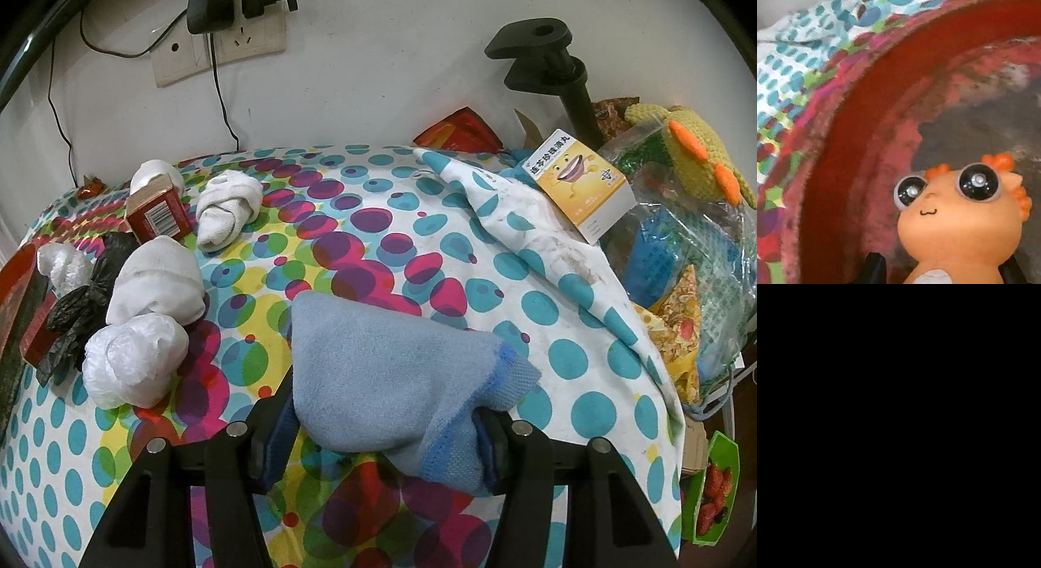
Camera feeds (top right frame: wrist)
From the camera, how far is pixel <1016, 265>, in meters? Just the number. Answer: 0.089
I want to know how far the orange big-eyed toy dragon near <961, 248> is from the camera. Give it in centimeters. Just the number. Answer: 8.5
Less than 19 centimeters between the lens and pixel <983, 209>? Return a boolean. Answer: True
